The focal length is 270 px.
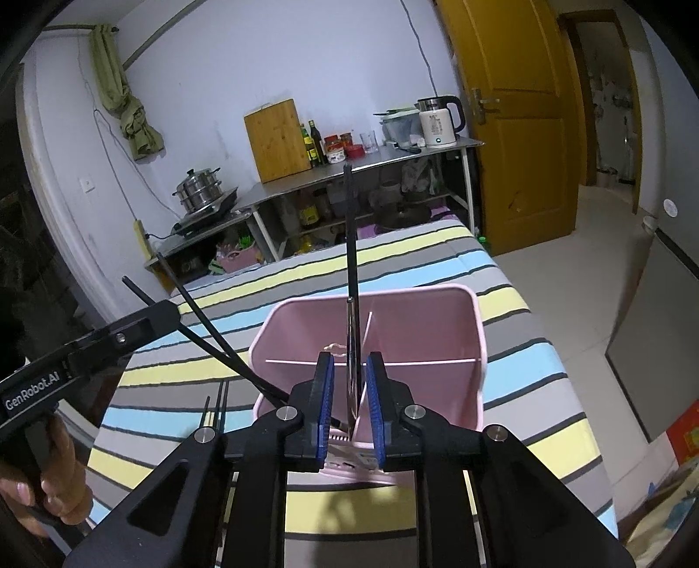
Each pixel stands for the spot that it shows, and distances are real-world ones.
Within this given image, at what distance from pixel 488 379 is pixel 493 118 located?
4.334 feet

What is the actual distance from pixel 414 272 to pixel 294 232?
1.206m

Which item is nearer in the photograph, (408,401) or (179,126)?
(408,401)

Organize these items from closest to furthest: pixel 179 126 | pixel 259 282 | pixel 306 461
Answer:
pixel 306 461 < pixel 259 282 < pixel 179 126

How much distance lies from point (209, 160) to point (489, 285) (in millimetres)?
1658

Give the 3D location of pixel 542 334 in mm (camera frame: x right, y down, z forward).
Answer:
(227, 48, 250)

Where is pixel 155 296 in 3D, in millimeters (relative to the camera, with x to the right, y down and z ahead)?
(-1090, 20, 1251)

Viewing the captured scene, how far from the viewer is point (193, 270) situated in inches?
53.91

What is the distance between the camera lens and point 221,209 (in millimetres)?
1179

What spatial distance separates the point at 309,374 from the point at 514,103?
1521mm

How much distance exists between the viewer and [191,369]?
38.7 centimetres

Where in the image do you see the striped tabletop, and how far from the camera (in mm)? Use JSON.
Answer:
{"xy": [436, 245], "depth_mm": 459}

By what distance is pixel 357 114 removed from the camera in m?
1.265

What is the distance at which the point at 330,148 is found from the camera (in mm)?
1313

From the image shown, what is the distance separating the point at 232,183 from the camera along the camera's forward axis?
1.454 m

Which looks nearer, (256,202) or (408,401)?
(408,401)

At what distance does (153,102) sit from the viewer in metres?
1.030

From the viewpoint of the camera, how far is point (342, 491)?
19.7 cm
